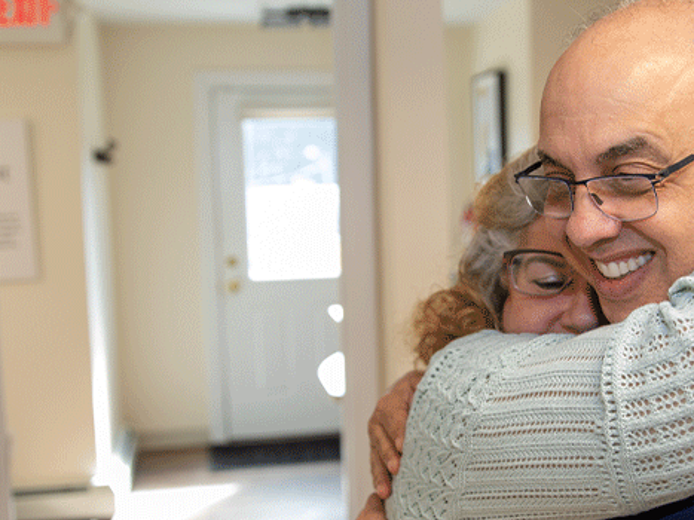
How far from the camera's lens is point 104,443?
5.46 m

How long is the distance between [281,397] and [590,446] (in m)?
6.10

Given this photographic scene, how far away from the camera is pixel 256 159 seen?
6782mm

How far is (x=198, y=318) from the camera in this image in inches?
268

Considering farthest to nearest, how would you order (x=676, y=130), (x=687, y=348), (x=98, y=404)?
(x=98, y=404)
(x=676, y=130)
(x=687, y=348)

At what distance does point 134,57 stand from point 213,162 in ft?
2.73

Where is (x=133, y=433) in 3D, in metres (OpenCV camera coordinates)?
(-1.43, 1.18, 6.67)

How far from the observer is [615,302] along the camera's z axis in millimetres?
1051

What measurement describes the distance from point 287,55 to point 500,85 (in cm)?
156

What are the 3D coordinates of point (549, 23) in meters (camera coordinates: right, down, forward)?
(1.15, -1.35, 5.41)

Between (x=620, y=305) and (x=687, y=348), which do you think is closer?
(x=687, y=348)

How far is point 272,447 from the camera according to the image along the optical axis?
21.8 feet

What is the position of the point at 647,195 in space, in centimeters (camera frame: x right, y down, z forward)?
(31, -7, 96)

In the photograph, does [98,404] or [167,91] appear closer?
[98,404]

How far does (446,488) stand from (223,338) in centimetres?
589

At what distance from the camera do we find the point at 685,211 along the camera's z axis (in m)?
0.96

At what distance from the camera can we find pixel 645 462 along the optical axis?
0.76 metres

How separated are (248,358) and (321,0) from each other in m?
2.48

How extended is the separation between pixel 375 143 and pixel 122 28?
450 centimetres

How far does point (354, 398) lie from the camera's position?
8.23 ft

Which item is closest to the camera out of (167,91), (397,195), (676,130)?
(676,130)

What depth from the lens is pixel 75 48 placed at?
17.6 feet

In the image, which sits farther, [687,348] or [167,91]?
[167,91]
